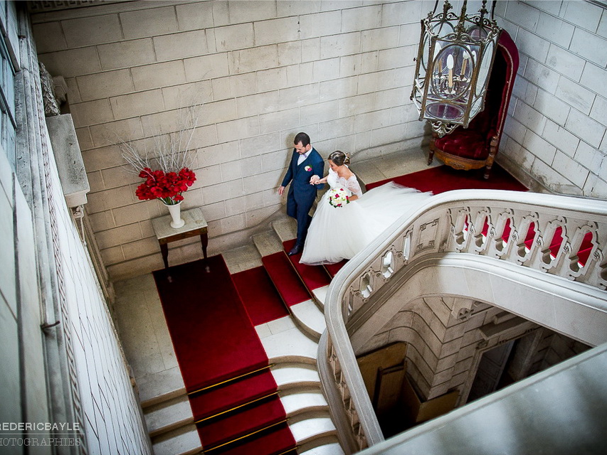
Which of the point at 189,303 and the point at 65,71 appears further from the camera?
the point at 189,303

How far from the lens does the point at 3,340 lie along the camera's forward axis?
1.06 metres

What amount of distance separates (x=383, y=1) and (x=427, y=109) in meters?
1.70

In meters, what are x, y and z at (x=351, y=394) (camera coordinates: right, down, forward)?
(0.43, 1.49, 4.71)

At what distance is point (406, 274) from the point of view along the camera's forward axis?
5.68 meters

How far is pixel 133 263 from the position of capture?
710cm

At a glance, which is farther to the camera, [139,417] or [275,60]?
[275,60]

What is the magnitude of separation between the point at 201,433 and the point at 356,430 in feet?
6.03

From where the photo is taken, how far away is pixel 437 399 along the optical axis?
26.5ft

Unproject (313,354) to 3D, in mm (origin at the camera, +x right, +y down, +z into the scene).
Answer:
(120, 1513, 6319)

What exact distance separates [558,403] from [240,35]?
570cm

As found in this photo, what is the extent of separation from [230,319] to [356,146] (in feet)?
9.79

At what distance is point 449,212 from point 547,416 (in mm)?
4610

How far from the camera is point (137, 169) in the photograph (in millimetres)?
6314

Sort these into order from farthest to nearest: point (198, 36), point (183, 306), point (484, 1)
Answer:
point (183, 306)
point (198, 36)
point (484, 1)

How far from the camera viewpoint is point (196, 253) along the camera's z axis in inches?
294

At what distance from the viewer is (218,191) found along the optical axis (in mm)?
6951

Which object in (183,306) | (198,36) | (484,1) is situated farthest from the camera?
(183,306)

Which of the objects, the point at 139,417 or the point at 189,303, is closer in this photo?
the point at 139,417

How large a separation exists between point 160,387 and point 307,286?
209cm

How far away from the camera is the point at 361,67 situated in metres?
6.76

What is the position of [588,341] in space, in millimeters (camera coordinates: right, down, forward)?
(2353, 942, 4311)

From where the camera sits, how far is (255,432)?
5959mm
